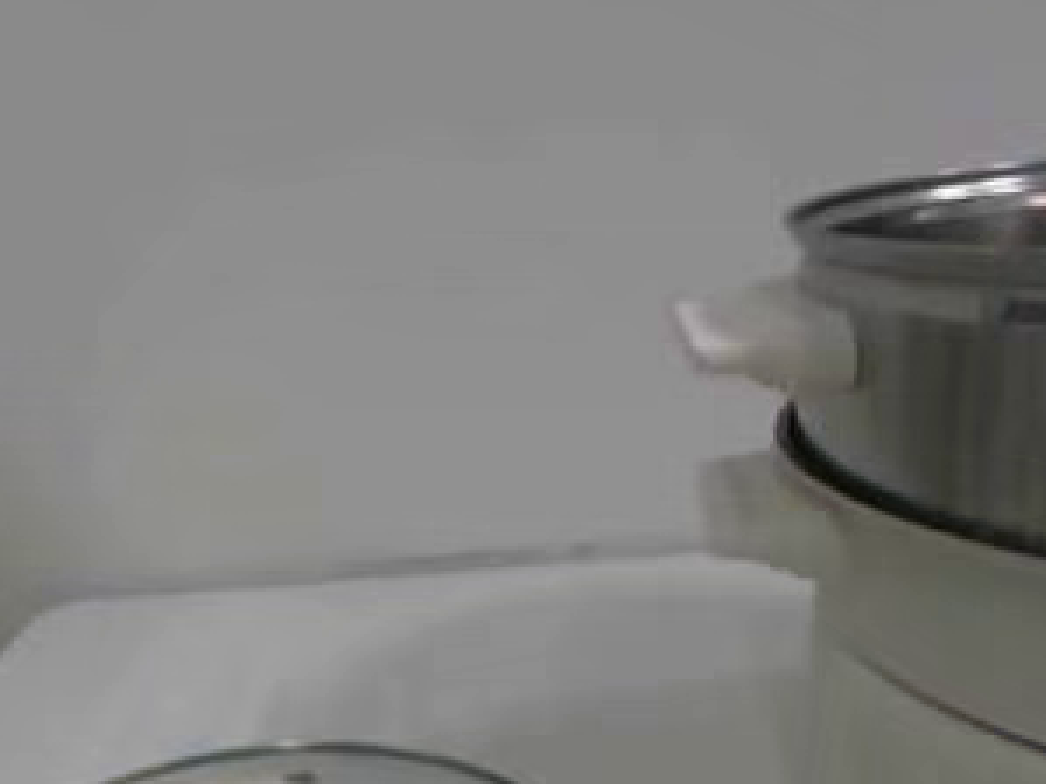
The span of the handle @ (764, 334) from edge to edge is 42 millimetres.
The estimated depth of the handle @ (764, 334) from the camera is 325 millimetres.
